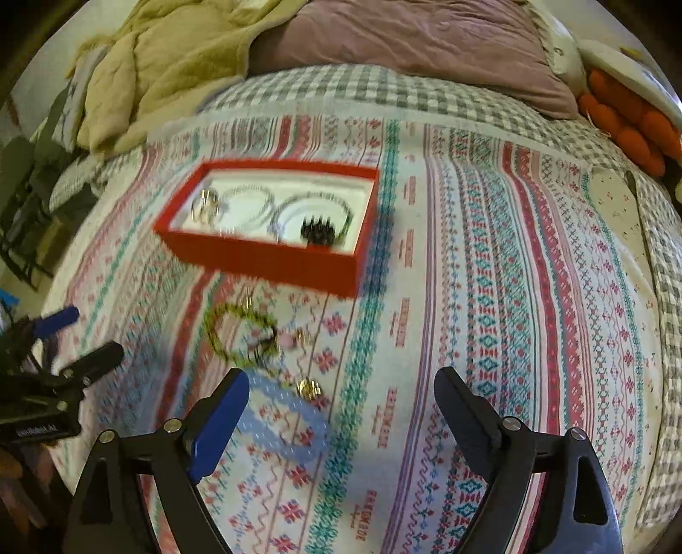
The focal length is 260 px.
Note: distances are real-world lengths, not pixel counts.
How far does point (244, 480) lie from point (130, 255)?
0.893 ft

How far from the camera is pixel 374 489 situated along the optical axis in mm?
137

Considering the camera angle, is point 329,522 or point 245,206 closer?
point 329,522

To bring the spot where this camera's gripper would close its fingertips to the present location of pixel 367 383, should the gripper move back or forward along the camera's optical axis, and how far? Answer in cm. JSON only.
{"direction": "forward", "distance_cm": 4.2}

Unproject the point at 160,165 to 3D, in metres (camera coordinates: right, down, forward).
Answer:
(-0.324, -0.240, 0.343)

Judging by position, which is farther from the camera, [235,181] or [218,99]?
[218,99]

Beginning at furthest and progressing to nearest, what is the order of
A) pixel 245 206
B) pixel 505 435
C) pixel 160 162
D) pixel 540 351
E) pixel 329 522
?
pixel 160 162
pixel 245 206
pixel 540 351
pixel 329 522
pixel 505 435

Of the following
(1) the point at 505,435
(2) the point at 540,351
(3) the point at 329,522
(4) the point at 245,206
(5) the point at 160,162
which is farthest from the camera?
(5) the point at 160,162

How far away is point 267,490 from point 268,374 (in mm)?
85

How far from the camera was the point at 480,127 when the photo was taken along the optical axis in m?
0.269

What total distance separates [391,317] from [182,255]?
0.191 m

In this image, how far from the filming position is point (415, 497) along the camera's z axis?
0.428 ft

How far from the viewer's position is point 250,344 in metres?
0.187

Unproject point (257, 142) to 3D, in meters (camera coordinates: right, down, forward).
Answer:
(-0.122, -0.228, 0.318)

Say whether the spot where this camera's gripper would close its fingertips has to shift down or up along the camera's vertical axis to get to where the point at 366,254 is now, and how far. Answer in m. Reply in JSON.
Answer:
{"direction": "up", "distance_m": 0.075}

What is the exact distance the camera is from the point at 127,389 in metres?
0.168

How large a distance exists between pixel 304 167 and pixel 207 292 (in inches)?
5.39

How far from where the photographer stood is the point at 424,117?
0.925 ft

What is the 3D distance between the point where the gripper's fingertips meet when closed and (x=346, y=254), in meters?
0.067

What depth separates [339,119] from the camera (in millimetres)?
291

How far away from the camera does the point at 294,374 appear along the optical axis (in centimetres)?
17.8

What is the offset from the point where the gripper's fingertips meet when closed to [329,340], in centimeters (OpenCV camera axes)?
(-1.0, -0.7, 5.8)

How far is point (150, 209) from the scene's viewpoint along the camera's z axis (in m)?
0.266

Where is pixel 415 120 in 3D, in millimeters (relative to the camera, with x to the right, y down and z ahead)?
(97, -235, 278)

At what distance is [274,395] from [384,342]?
0.087 meters

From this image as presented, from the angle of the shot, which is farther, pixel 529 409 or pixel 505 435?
pixel 529 409

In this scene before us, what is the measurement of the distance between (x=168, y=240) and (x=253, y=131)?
0.231 meters
